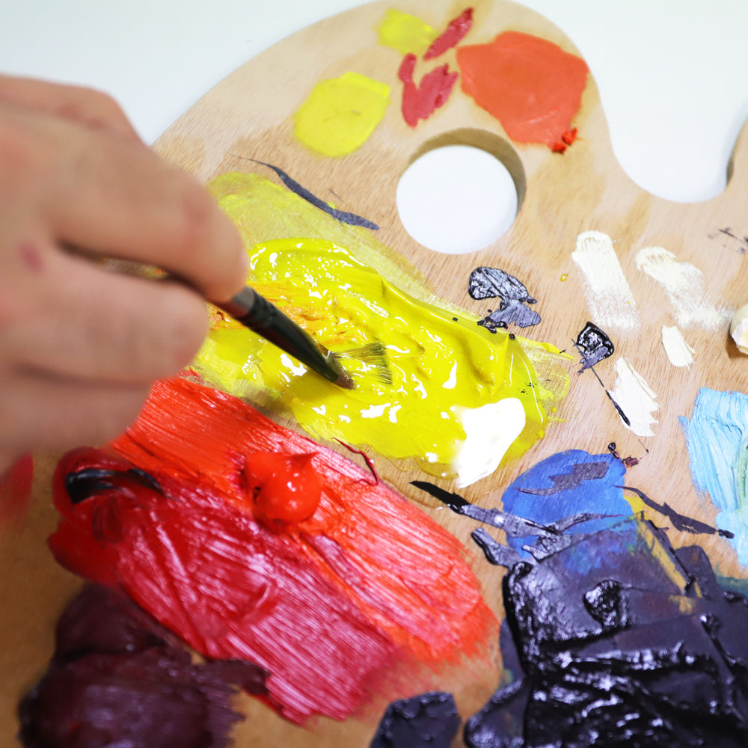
(1) When you look at this picture and think about how far things are from the camera, which would you say is nearer, the yellow paint smear seen at (360, 319) or the paintbrush seen at (270, 327)?
A) the yellow paint smear
B) the paintbrush
Solution: B) the paintbrush
(2) When you look at this picture and think about how far things are from the camera, which would you say is nearer, the red paint blob seen at (262, 570) or the spot at (340, 137)?
A) the red paint blob seen at (262, 570)
B) the spot at (340, 137)
Solution: A) the red paint blob seen at (262, 570)
(3) When you look at this picture and think about how far things are from the camera, which would you say is nearer, the black paint streak seen at (315, 198) or the spot at (270, 485)?
A) the spot at (270, 485)
B) the black paint streak seen at (315, 198)
Solution: A) the spot at (270, 485)
(4) When you look at this picture and think about how far things are from the camera, which would you say is nearer, the orange paint streak seen at (526, 87) or the spot at (471, 378)?
A) the orange paint streak seen at (526, 87)
B) the spot at (471, 378)
Solution: B) the spot at (471, 378)
(5) Distance of the spot at (11, 293) from the lens?
A) 5.5 in
B) 3.3 in
C) 9.3 in
D) 2.0 in
Solution: A) 5.5 in
